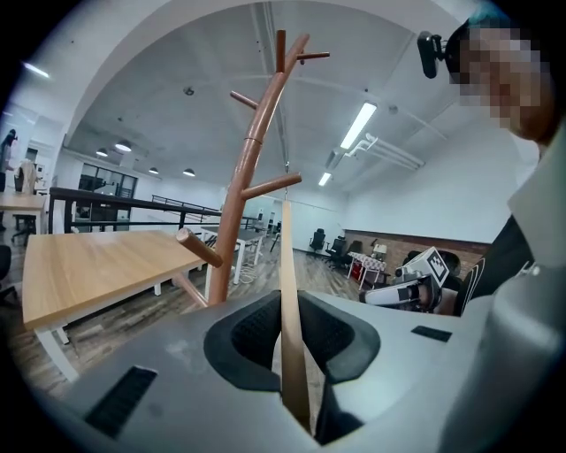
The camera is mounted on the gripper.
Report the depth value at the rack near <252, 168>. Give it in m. 0.19 meters
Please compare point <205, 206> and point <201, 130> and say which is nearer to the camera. Point <201, 130>
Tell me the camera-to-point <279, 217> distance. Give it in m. 5.81 meters
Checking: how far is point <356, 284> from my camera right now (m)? 2.97 meters
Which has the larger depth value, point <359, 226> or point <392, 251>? Point <359, 226>
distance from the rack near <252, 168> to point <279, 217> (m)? 5.63 meters
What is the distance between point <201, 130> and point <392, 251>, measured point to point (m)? 5.87 meters
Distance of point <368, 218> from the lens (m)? 3.59 meters
